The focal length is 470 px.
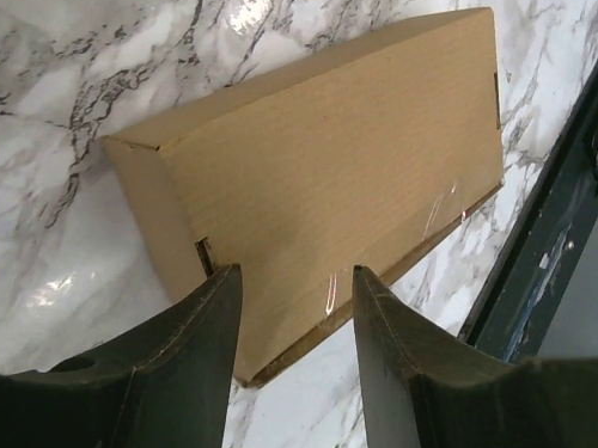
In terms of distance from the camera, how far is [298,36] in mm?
215

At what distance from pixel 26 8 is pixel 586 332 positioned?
0.646 metres

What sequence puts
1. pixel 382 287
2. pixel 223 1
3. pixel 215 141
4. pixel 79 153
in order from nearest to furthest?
pixel 382 287 → pixel 215 141 → pixel 79 153 → pixel 223 1

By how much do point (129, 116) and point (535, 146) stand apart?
34.0 centimetres

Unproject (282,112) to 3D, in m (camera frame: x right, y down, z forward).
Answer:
(-0.005, -0.037, 0.155)

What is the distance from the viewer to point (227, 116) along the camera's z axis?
0.467 feet

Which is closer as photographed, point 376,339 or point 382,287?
point 376,339

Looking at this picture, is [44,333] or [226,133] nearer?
[226,133]

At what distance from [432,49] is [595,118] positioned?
34.9 centimetres

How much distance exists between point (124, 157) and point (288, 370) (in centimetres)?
15.1

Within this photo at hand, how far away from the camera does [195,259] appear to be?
0.495 feet

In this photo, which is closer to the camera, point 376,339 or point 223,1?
point 376,339

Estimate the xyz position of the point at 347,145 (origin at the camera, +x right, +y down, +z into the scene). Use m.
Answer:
(0.018, -0.030, 0.176)

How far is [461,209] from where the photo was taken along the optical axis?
9.39 inches

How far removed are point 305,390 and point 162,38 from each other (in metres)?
0.196

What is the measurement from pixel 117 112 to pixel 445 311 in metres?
0.271

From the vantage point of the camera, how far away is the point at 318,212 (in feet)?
0.569

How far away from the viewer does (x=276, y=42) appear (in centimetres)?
20.8

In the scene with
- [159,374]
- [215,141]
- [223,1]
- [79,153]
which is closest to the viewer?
[159,374]

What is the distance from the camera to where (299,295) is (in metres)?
0.176

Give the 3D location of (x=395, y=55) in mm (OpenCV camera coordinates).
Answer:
(38, -67, 184)

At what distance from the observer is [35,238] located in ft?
0.538

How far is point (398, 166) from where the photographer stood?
198 mm
